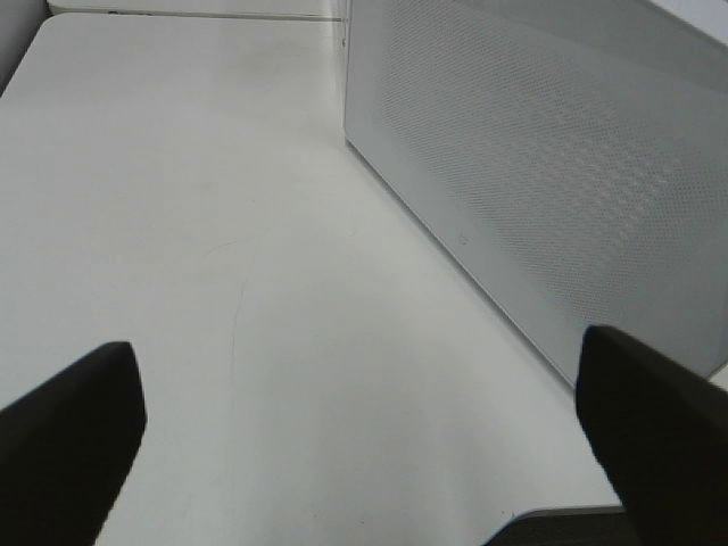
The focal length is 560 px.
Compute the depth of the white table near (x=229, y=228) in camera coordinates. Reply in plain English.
Judging by eye, the white table near (x=229, y=228) is 47.9 centimeters from the camera.

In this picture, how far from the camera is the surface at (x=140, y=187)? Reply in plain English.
The distance between the camera and the surface at (x=140, y=187) comes out to 50.5 centimeters.

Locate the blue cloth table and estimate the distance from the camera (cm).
This image doesn't seem to have a blue cloth table in it.

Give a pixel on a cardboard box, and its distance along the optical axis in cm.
No cardboard box in view, so I can't say.

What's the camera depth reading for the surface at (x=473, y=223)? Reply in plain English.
The scene depth at the surface at (x=473, y=223) is 42.6 centimeters.

